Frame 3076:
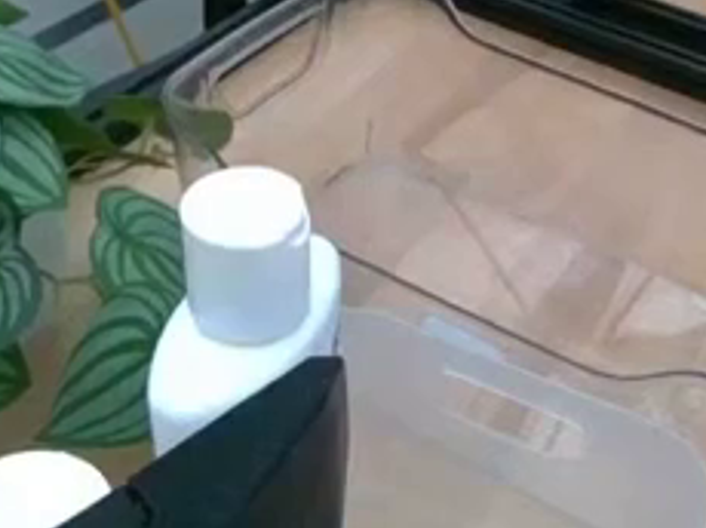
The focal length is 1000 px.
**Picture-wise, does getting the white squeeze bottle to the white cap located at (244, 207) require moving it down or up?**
Up.

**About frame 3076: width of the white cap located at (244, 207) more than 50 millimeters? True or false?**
False.

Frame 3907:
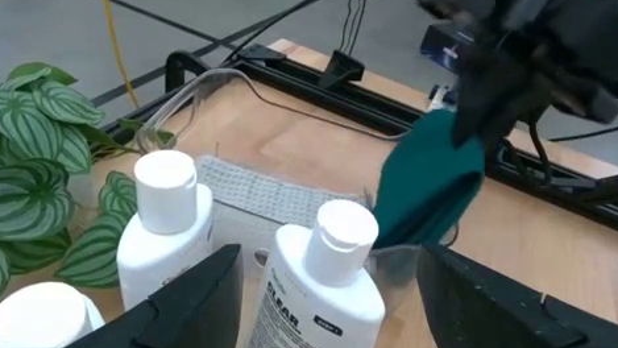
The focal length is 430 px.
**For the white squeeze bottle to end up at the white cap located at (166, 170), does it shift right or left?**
Left.

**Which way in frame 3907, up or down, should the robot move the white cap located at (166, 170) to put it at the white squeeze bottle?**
Down.

